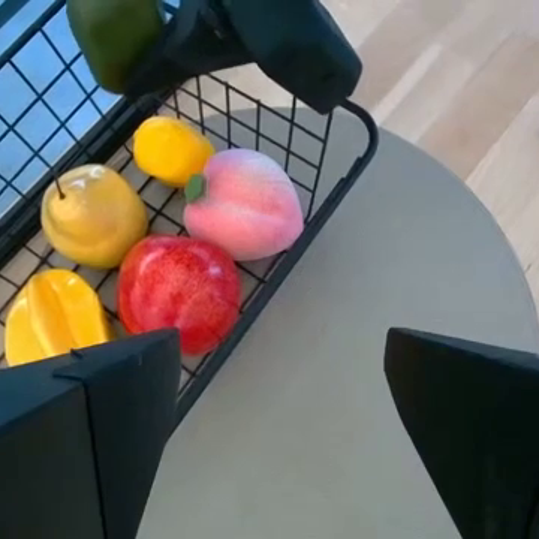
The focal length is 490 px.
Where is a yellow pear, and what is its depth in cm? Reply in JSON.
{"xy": [92, 214], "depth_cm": 32.3}
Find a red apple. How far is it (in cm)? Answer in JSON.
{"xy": [178, 288], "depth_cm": 30.1}
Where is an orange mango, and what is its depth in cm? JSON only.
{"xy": [59, 318], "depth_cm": 32.3}
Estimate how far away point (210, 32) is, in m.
0.229
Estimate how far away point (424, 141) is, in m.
0.392
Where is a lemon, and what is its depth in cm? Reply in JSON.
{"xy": [169, 147], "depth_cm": 36.3}
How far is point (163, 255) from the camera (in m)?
0.305
